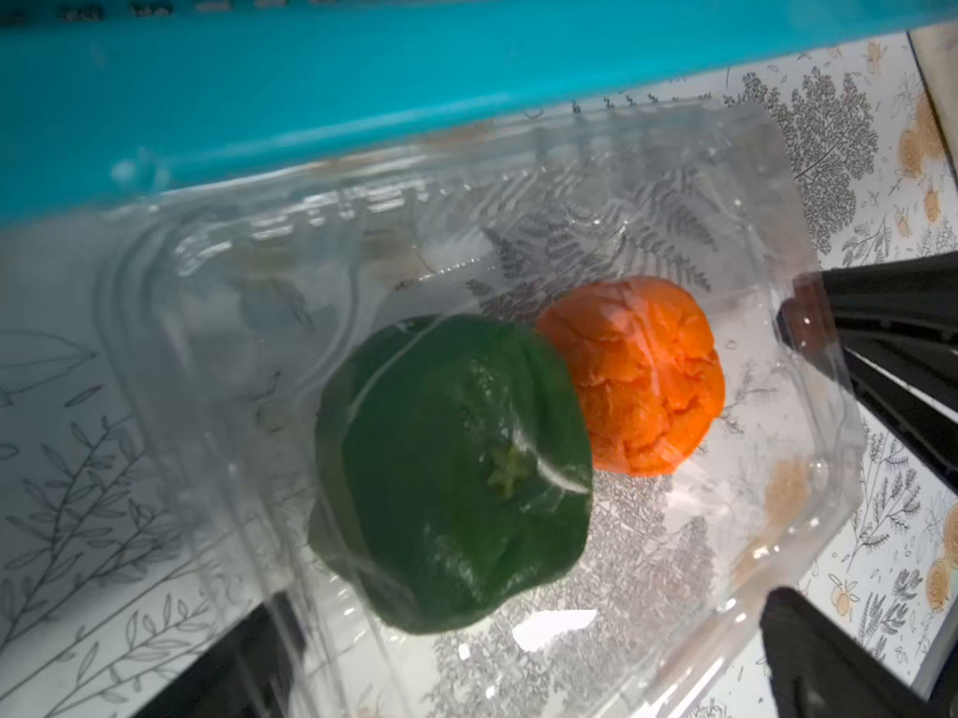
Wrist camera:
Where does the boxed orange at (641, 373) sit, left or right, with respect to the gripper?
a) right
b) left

a)

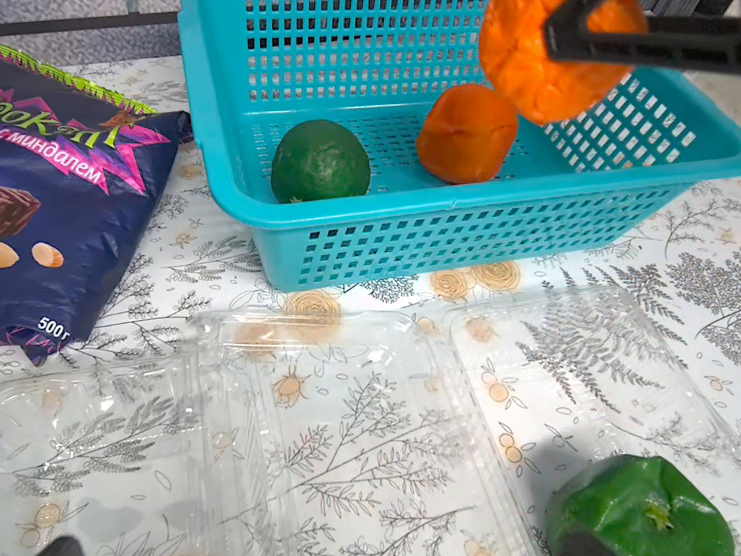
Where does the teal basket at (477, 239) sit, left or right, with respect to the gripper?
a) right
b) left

a)

